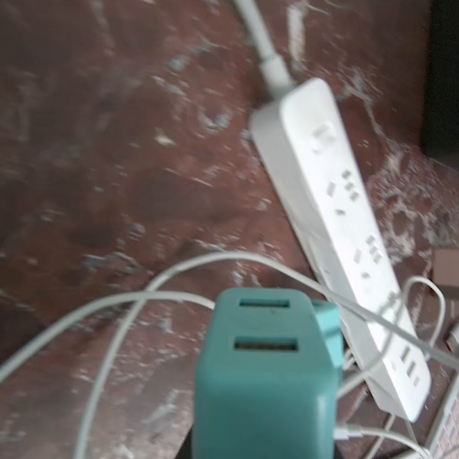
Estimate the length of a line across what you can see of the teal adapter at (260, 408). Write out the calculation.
Real size ≈ 2.5 cm
Endpoints: (194, 406), (336, 412)
Size in the image = √((336 - 194)² + (412 - 406)²) = 142 px
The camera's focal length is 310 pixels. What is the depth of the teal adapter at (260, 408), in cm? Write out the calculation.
Depth = focal length · real size / size in the image = 310 · 2.5 / 142 = 5.5 cm
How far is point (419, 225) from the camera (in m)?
0.276
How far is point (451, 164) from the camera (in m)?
0.279
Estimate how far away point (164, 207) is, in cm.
13.7
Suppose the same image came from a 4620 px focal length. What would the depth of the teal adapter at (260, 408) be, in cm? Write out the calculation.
Depth = focal length · real size / size in the image = 4620 · 2.5 / 142 = 81.3 cm
